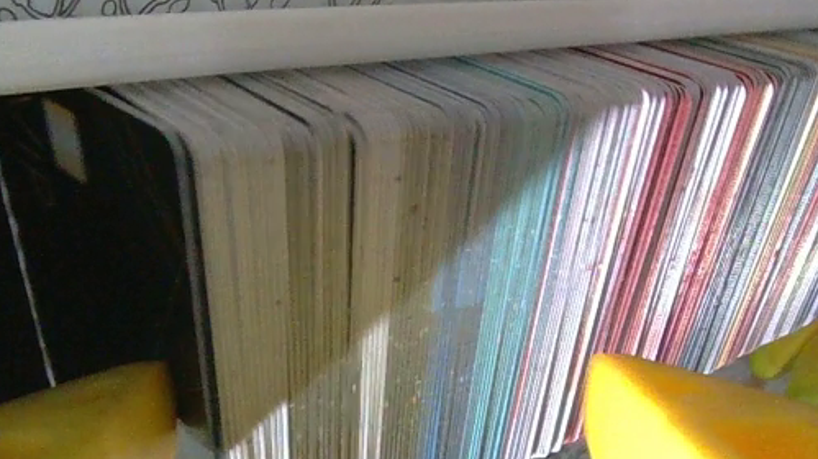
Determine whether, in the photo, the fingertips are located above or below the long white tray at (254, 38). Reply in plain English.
The fingertips appear below the long white tray at (254, 38) in the photo.
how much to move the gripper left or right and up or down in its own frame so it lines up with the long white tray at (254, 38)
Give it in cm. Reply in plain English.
You'd move 1.8 centimetres left and 4.7 centimetres up.
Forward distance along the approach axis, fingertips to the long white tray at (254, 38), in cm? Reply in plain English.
Something like 1.9 centimetres.
